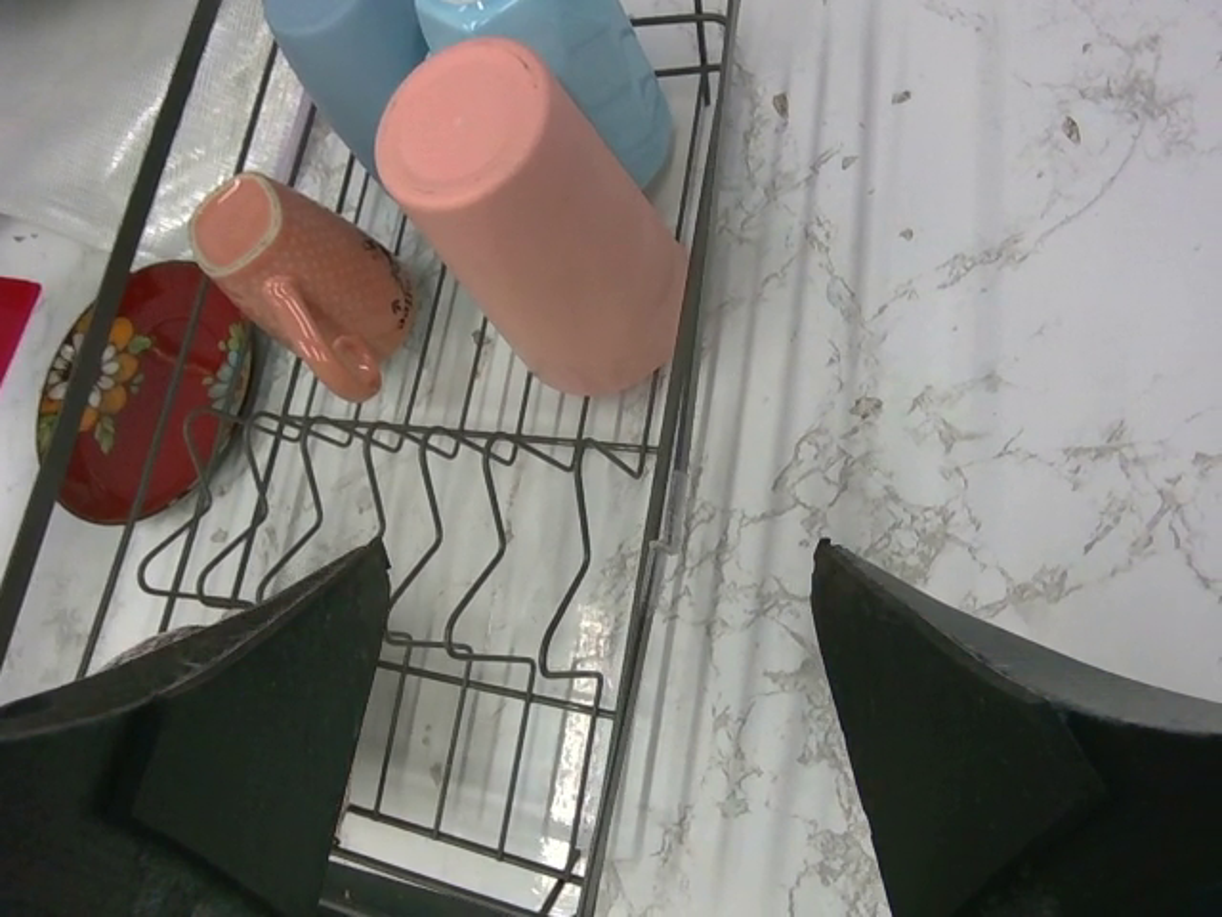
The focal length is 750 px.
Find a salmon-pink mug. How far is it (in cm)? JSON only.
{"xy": [294, 266], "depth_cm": 30.3}
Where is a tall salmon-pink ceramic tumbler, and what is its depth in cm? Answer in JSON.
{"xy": [493, 163], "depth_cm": 21.3}
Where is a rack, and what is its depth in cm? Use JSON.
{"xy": [524, 505], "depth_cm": 35.3}
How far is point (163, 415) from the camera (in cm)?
41.3
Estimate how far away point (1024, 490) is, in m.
0.290
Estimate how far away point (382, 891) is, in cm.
32.9
